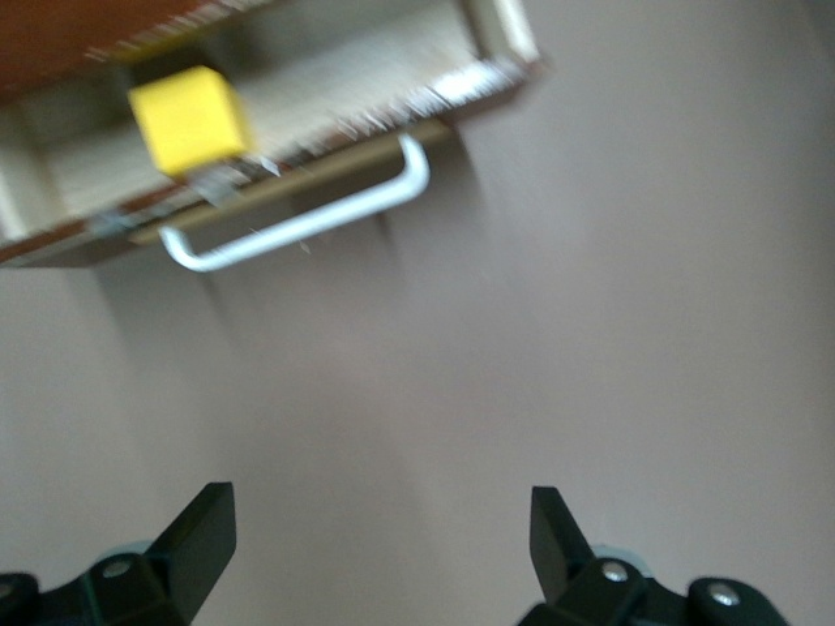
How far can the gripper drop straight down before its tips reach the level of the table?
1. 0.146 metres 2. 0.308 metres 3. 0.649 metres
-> 2
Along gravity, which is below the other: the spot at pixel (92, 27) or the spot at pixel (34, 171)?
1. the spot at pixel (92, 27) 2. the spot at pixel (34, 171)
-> 2
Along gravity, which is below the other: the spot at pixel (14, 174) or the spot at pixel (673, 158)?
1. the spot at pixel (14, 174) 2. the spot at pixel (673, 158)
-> 2
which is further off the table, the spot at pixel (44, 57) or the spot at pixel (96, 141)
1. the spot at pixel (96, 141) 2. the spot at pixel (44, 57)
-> 2
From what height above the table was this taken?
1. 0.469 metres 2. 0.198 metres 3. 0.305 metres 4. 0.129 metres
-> 1
